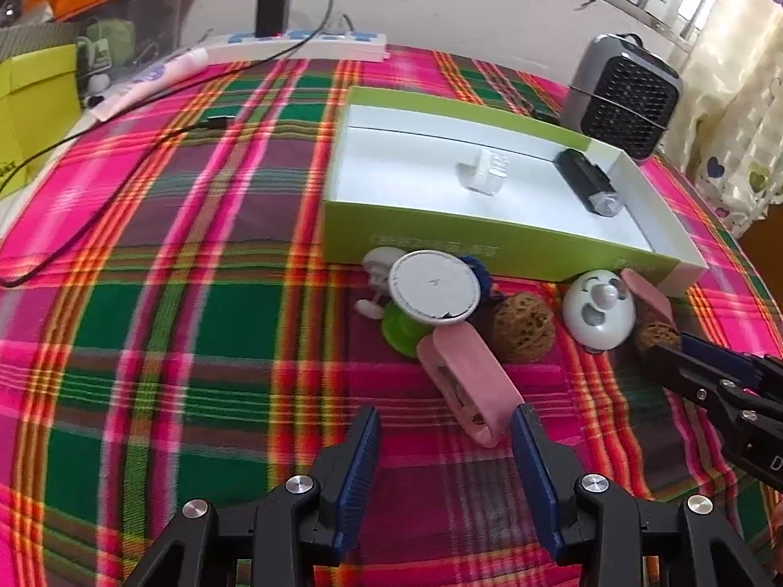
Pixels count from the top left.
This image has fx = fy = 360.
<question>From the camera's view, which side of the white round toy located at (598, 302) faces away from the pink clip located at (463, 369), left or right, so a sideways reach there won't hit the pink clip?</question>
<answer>Right.</answer>
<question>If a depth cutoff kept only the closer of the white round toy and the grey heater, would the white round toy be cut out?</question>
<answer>No.</answer>
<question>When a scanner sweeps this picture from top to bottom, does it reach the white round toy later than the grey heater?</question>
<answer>Yes.</answer>
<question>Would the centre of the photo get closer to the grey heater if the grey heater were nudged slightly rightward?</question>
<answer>No.</answer>
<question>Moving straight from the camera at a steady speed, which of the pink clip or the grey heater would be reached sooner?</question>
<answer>The pink clip.</answer>
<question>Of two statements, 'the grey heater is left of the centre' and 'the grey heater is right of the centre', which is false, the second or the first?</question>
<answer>The first.</answer>
